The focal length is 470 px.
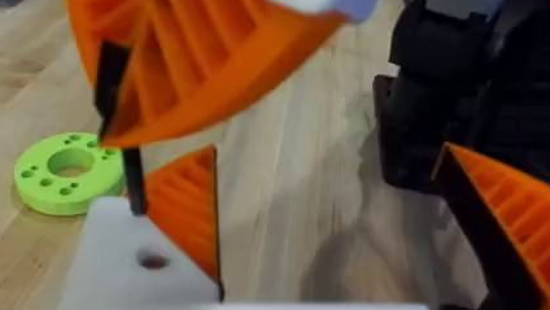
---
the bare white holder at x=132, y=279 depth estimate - 0.100m
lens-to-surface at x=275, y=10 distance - 0.098m
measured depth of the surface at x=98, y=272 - 0.100m
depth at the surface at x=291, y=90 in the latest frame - 0.556m
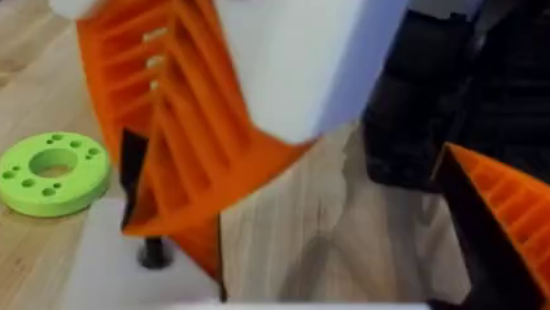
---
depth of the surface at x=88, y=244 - 0.155m
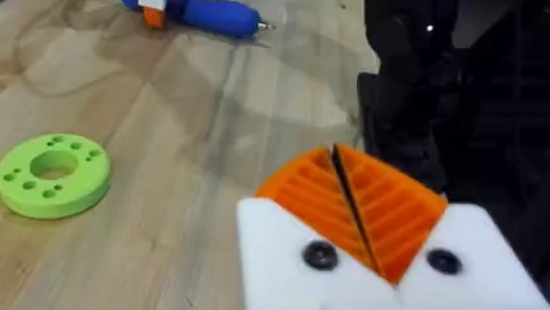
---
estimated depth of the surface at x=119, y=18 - 0.639m
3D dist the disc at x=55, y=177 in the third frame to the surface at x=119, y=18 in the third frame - 0.337m
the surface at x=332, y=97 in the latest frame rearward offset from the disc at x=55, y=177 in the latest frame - 0.177m
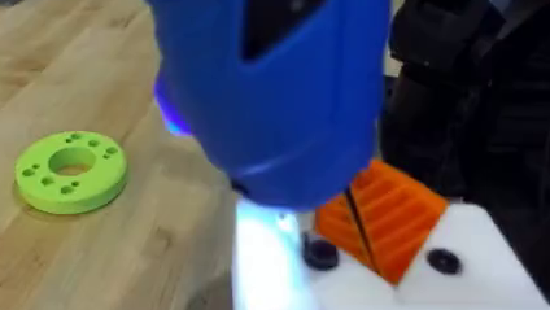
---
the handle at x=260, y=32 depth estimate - 0.077m
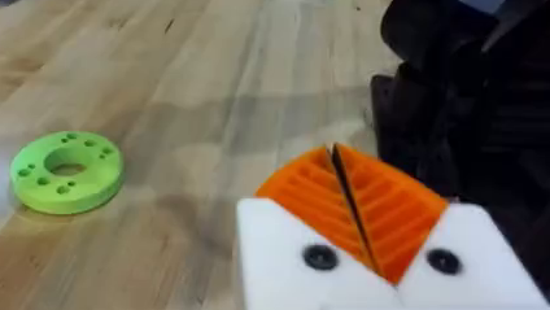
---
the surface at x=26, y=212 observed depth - 0.347m
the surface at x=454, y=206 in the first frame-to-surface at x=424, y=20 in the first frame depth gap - 0.261m
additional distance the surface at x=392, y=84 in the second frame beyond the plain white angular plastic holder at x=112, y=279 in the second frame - 0.311m
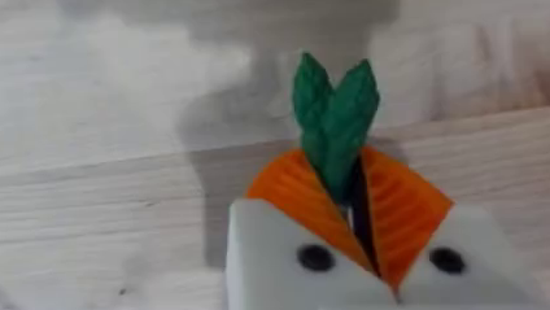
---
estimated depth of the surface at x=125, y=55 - 0.232m
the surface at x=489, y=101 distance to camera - 0.257m
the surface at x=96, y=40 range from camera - 0.228m
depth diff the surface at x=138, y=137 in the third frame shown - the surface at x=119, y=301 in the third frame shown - 0.137m
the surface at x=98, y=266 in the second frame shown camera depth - 0.150m
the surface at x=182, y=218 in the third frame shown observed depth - 0.371m
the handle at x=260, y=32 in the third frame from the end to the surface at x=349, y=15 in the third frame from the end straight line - 0.015m
